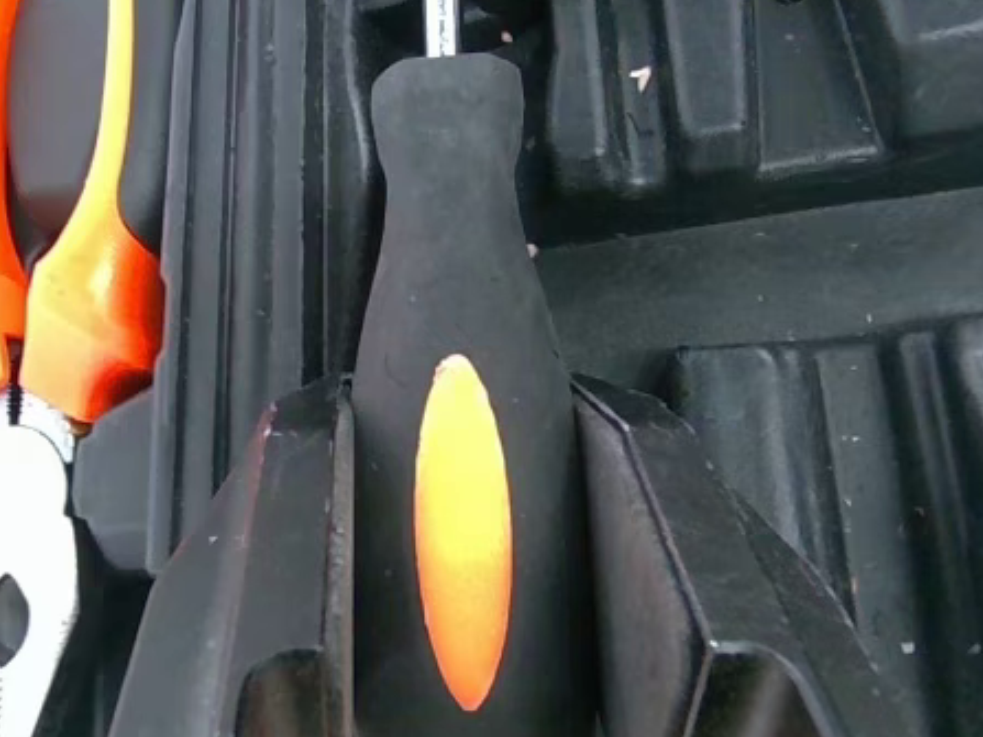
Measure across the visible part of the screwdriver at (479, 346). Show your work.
Actual size: about 1.9 cm
Opposite edges: (360, 350), (558, 345)
Size in the image = sqrt((558 - 360)^2 + (350 - 345)^2) = 198 px
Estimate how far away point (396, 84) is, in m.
0.091
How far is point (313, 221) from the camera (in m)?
0.109
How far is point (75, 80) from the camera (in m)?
0.137
